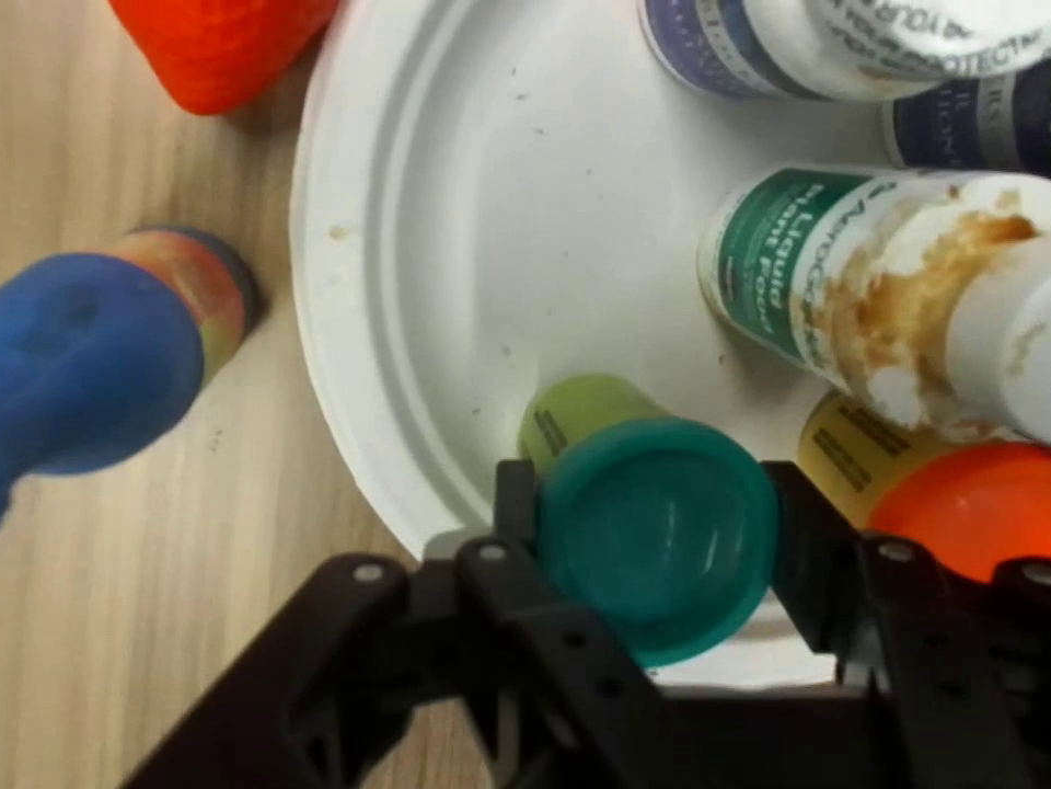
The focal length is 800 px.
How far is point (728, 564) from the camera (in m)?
0.154
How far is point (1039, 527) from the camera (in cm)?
15.5
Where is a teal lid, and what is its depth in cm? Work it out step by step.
Pixel: (657, 537)
Edges: (571, 447), (753, 611)
Span in pixels = sqrt((753 - 571)**2 + (611 - 447)**2) = 245 px
True span ~ 4.7 cm
Depth = focal length * true span / span in pixels = 800 * 4.7 / 245 = 15.3 cm
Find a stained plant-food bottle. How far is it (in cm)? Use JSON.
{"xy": [892, 286], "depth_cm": 11.7}
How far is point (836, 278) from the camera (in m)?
0.127
